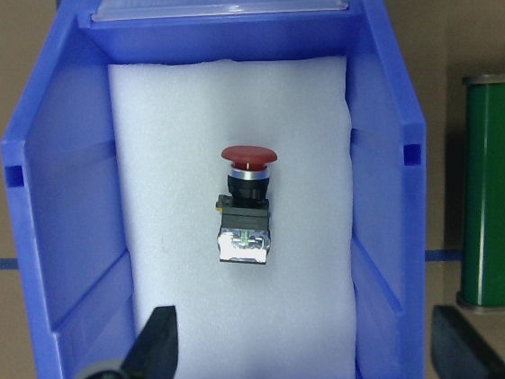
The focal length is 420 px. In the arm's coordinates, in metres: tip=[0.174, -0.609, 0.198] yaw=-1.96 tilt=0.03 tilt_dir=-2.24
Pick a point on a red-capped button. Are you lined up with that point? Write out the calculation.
Red-capped button: pixel (246, 207)
Where the gripper would land: (288, 216)
Error right in the image ≈ -0.030 m
Error up in the image ≈ 0.013 m
Image right, in the arm's axes = (cos(yaw), sin(yaw)) = (cos(-1.96), sin(-1.96)) = (-0.379, -0.925)
Image up, in the arm's axes = (-sin(yaw), cos(yaw)) = (0.925, -0.379)
Move = error right × image right + error up × image up = -0.030 × (-0.379, -0.925) + 0.013 × (0.925, -0.379) = (0.023, 0.023) m
Target = tip + move = (0.174, -0.609) + (0.023, 0.023) = (0.197, -0.586) m
Length of the move = √(0.023² + 0.023²) = 0.033 m
Lined up (within 0.02 m)? 0.033 ≥ 0.02, so no
